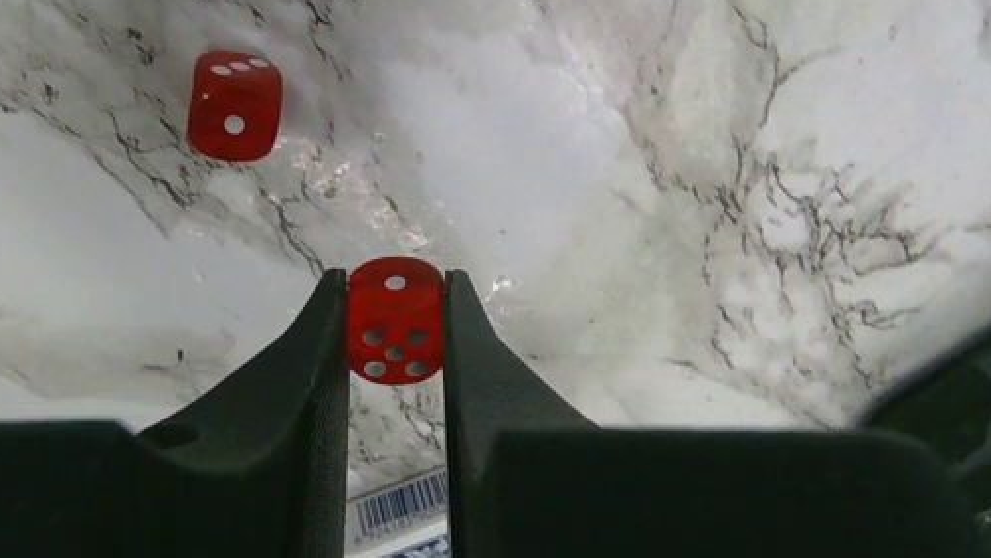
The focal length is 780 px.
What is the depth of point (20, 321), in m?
0.182
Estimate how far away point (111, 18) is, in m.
0.154
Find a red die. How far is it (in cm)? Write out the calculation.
Location: (238, 90)
Opposite edges: (228, 161), (242, 55)
Size in the image = √((242 - 228)² + (161 - 55)²) = 107 px
Real size ≈ 2.2 cm
Depth = focal length × real size / size in the image = 780 × 2.2 / 107 = 16.0 cm
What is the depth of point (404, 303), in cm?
13.3
